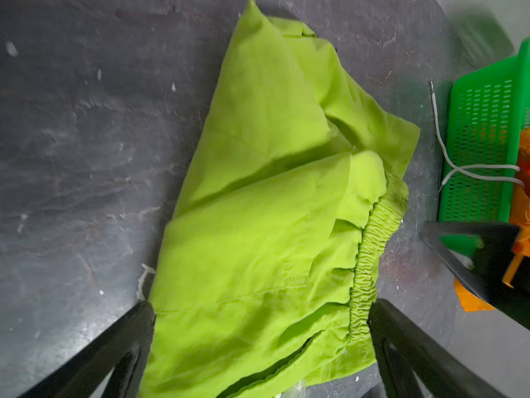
Q1. Could you estimate how far the cloth located at (290, 209) is from the camera? Report lengths in mm. Tell me briefly.
A1. 150 mm from the camera.

Q2. Which way should you move, and how far in each direction, so you point directly at the cloth located at (290, 209)? Report lengths in mm. Tell me briefly.
A2. Roughly 20 mm to the right and 10 mm up.

